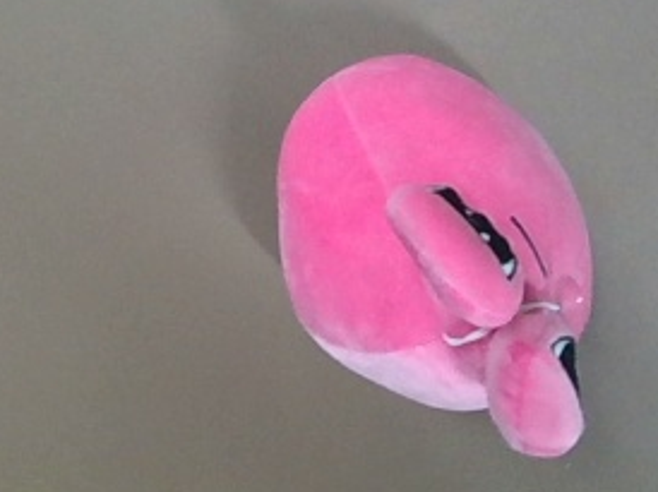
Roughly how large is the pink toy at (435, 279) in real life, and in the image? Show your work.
Actual size: about 15.9 cm
Edge pixels: (435, 63), (435, 406)
Apparent size = 406 - 63 = 343 px
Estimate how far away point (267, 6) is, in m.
0.498
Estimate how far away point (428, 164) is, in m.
0.387
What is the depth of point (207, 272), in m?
0.544
